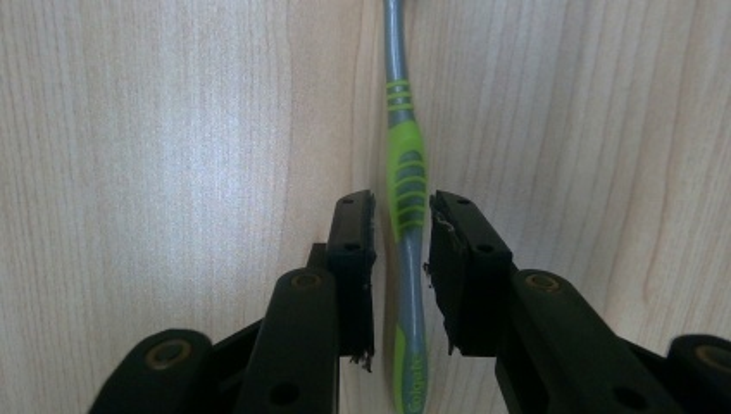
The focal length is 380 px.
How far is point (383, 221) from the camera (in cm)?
13.1
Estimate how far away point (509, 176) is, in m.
0.130
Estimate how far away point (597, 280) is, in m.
0.142
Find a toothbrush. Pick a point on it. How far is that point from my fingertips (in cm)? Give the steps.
Where the fingertips would meet: pixel (394, 228), depth ≈ 11.2 cm
Toothbrush: pixel (407, 168), depth ≈ 11.4 cm
Forward = object depth - fingertip depth = 11.4 - 11.2 = 0.2 cm
Right of the fingertips ≈ 0.4 cm
Down from the fingertips ≈ -1.8 cm
Straight-line distance = sqrt(forward^2 + right^2 + down^2) = sqrt(0.2^2 + 0.4^2 + (-1.8)^2) = 1.9 cm
